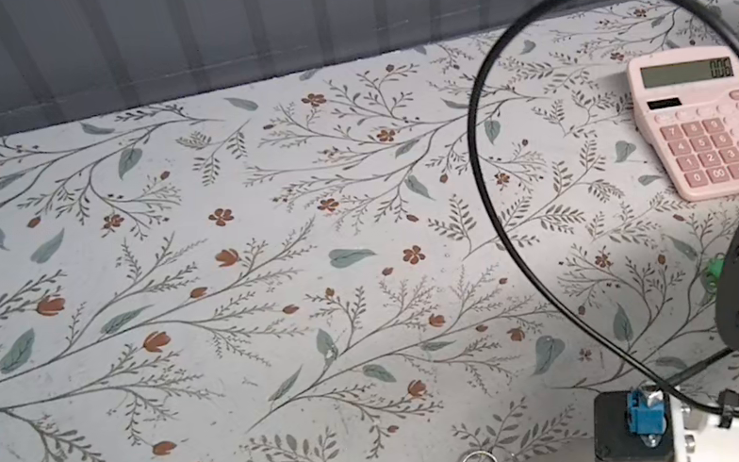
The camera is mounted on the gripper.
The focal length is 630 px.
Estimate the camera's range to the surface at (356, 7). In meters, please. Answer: Depth: 0.67 meters.
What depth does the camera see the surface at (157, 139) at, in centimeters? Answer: 60 centimeters, roughly.
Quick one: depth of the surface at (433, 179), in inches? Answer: I'd say 21 inches.
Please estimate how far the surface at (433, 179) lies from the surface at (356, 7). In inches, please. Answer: Roughly 8 inches in a straight line.
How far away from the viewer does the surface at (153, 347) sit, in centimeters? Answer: I'd estimate 46 centimeters.
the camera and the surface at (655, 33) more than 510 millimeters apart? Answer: Yep.
